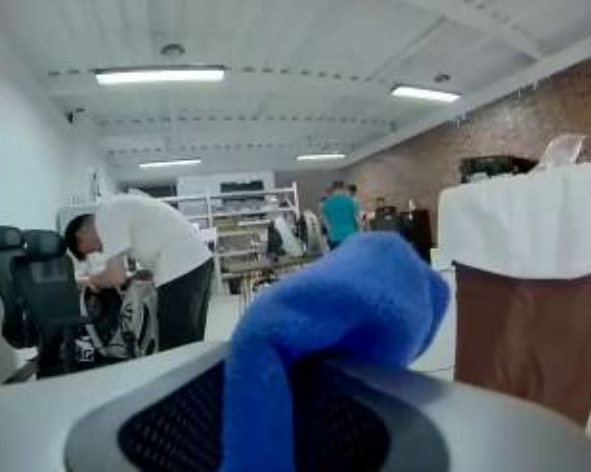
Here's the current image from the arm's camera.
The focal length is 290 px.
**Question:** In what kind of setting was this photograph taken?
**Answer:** It was taken in a large indoor workspace with a white ceiling and a brick wall on one side.

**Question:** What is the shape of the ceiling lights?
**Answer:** The ceiling lights are long, narrow and straight.

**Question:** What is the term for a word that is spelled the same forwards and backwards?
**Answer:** A palindrome

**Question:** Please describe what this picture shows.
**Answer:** A blue fuzzy cloth is draped in the foreground over a pale surface with a dark mesh panel, while a person in a white shirt bends over near black office chairs and other people stand farther back in the room.

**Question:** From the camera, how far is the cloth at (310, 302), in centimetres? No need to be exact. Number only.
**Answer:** 9

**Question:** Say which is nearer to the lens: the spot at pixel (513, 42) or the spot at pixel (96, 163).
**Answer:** spot at pixel (513, 42)

